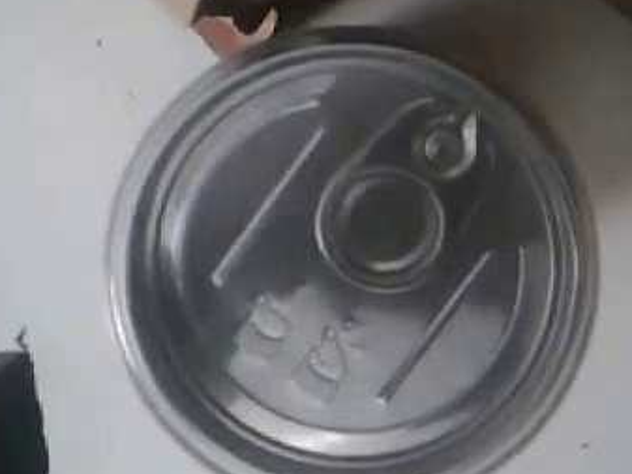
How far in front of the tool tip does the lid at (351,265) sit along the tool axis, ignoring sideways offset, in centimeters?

about 3.3 cm

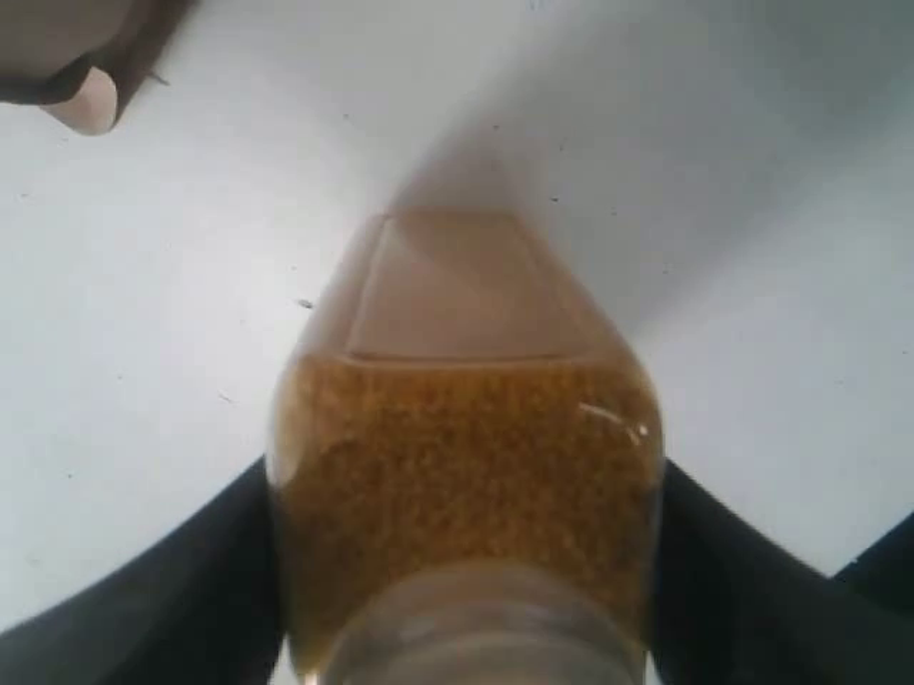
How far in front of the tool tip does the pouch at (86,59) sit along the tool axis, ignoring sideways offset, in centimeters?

about 7.4 cm

